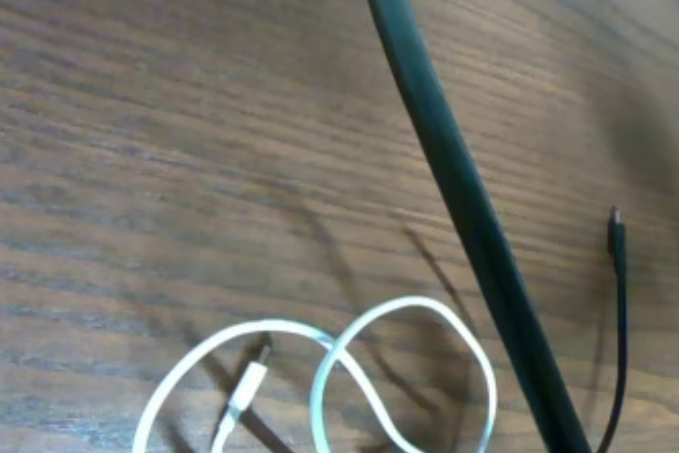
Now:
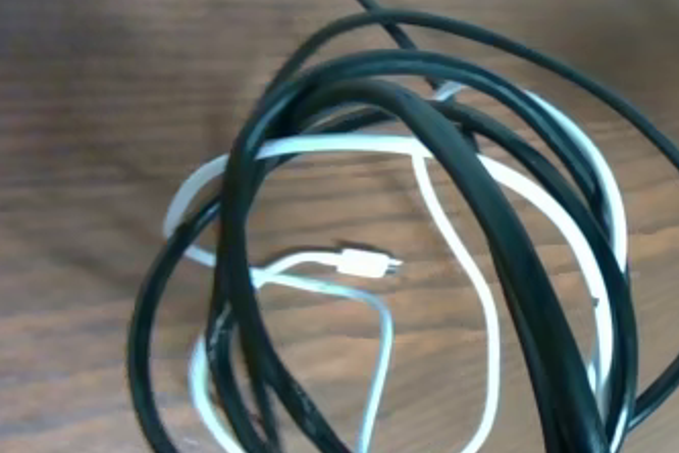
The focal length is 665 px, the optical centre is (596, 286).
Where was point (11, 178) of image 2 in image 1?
[260, 179]
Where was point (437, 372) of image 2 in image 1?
[506, 452]
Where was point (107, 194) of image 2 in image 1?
[320, 213]
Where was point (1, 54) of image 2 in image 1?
[296, 79]
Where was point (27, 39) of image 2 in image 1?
[318, 73]
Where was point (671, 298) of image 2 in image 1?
out of view
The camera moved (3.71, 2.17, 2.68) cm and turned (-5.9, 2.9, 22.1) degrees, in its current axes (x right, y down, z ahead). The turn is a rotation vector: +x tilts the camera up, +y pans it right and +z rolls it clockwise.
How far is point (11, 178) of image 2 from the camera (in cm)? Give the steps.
Same point in image 1: (260, 179)
Lens distortion: too large to triangulate
Depth ≈ 20.2 cm
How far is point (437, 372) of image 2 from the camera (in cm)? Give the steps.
Same point in image 1: (506, 452)
Lens distortion: small
Corrected for the turn = (506, 452) rotated by (5.9, -2.9, -22.1) degrees = (530, 411)
Disparity in x = 530 − 437 = 93 px
Pixels from centre = 530 − 596 = -66 px
Depth = (focal length × move right − pixels from centre × move ahead) ÷ disparity = (665 × 3.71 − (-66) × 2.68) ÷ 93 = (2467.15 − (-176.88)) ÷ 93 = 2644.03 ÷ 93 = 28.4 cm
